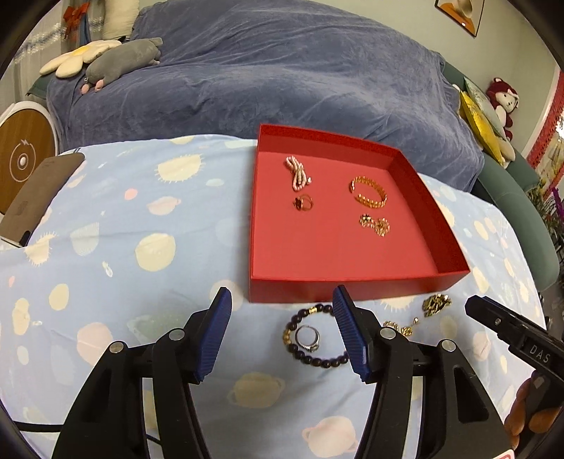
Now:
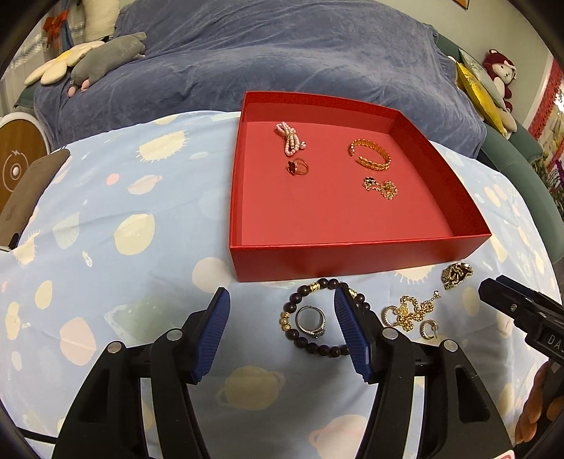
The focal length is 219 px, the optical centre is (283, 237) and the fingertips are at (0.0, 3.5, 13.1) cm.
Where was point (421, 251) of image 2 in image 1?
[405, 284]
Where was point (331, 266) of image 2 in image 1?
[327, 293]
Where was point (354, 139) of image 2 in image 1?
[355, 176]
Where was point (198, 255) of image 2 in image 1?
[216, 277]
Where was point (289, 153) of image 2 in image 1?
[296, 188]
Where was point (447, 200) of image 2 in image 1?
[434, 238]
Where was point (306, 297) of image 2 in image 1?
[305, 318]
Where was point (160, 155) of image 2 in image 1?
[177, 177]
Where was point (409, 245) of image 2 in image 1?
[395, 280]
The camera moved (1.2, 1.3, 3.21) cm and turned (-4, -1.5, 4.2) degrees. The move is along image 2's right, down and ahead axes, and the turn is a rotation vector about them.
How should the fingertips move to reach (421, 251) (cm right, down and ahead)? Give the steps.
In image 1: (405, 284)
Lens distortion: too large to triangulate
Depth: about 14.8 cm
Right of the camera: about 10.9 cm
Down from the camera: about 1.1 cm
Offset = (right, down, depth) - fingertips = (10.9, 1.1, 14.8) - (0.0, 3.5, 13.1) = (10.9, -2.4, 1.7) cm
Between the fingers? no
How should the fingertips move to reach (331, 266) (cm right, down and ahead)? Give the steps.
In image 1: (327, 293)
Lens distortion: too large to triangulate
Depth: about 14.8 cm
Right of the camera = (x - centre x) * depth / focal length = (331 - 283) * 14.8 / 219 = 3.2 cm
Down from the camera = (y - centre y) * depth / focal length = (266 - 237) * 14.8 / 219 = 2.0 cm
Offset = (right, down, depth) - fingertips = (3.2, 2.0, 14.8) - (0.0, 3.5, 13.1) = (3.2, -1.5, 1.7) cm
Between the fingers? no
